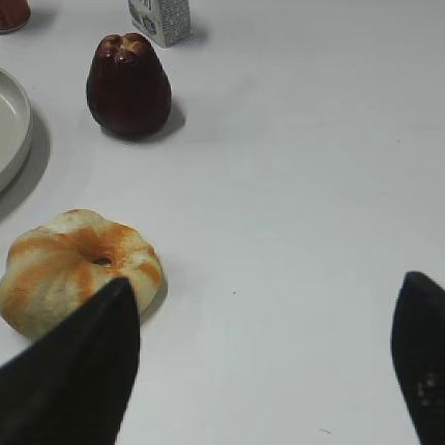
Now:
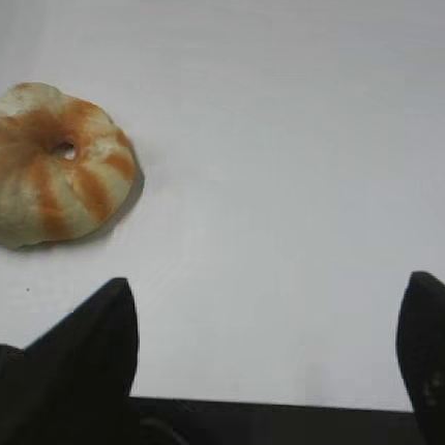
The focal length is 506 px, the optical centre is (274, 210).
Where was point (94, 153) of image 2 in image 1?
[128, 262]
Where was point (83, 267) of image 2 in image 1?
hidden
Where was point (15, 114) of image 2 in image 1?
[65, 231]
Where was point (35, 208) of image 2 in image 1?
[75, 304]
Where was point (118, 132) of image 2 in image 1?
[149, 248]
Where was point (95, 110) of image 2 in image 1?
[131, 232]
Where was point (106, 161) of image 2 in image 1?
[138, 268]
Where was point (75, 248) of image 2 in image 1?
hidden
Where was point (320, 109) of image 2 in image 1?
[319, 230]
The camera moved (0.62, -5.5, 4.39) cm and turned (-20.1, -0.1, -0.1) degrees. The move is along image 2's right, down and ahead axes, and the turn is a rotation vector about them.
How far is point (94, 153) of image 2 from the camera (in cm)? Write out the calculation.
Same point in image 1: (128, 262)
Lens distortion: small
With the camera's turn undone = (128, 262) rotated by (20.1, 0.1, 0.1) degrees = (125, 81)
Shift in y = 81 − 153 = -72 px
Pixels from centre = 81 − 210 = -129 px
Depth = (focal length × move down − pixels from centre × move ahead) / shift = (506 × (-5.5) − (-129) × 4.39) / (-72) = (-2783 − (-566.31)) / (-72) = -2216.69 / (-72) = 30.8 cm
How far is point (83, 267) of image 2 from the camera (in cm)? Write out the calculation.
Same point in image 1: hidden, so can't triangulate
Estimated depth ≈ 31.2 cm
